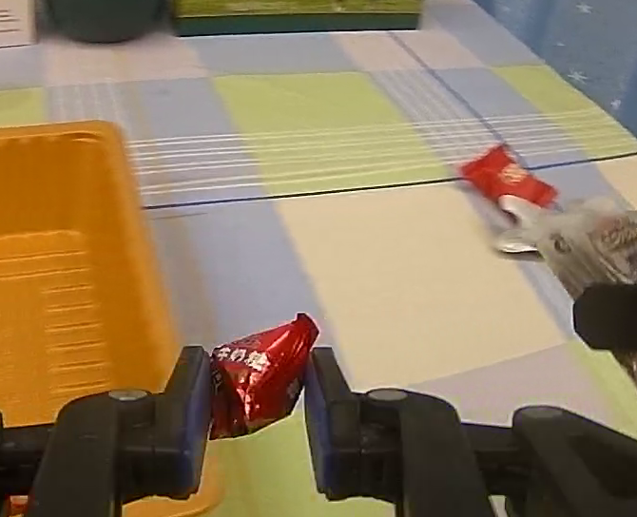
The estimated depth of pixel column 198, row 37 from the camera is 66.8 centimeters.
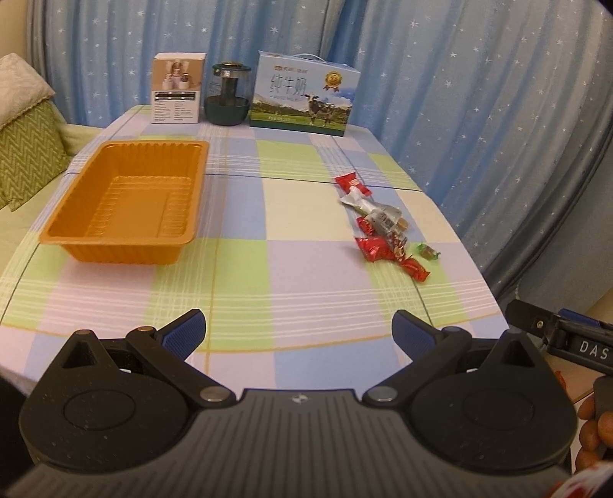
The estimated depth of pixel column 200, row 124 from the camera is 68.5 centimeters.
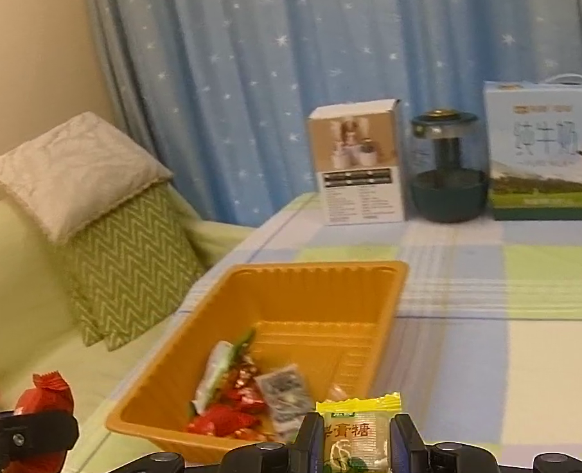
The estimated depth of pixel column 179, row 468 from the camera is 8.5 centimeters.
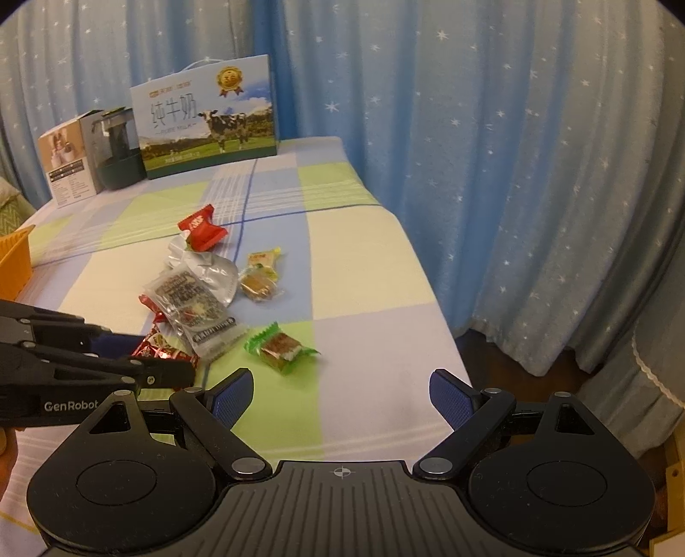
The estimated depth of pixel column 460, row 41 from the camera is 49.7 centimeters.
